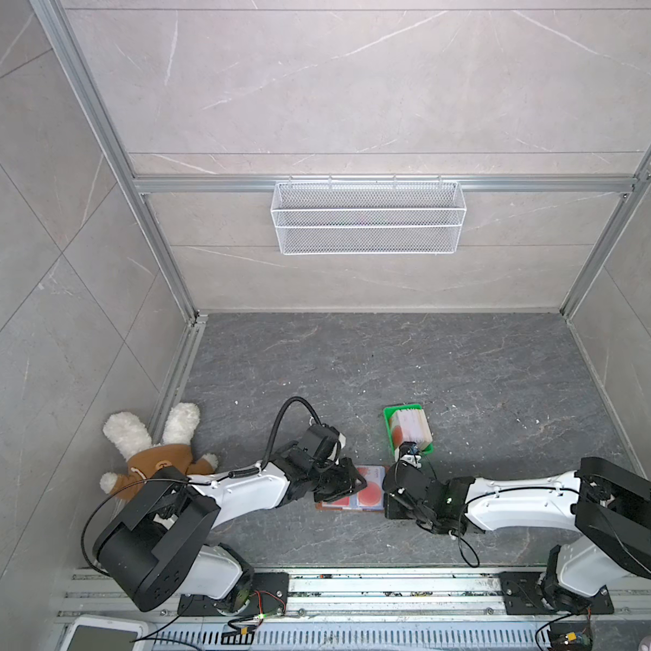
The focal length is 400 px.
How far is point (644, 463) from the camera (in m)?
0.96
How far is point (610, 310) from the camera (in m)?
1.08
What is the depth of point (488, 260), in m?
1.12
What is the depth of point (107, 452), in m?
0.84
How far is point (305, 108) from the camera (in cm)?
81.8
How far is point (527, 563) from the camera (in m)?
0.79
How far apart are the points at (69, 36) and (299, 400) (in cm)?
79.3
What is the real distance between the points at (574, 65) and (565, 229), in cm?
39.7
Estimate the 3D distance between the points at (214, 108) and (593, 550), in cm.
103.5
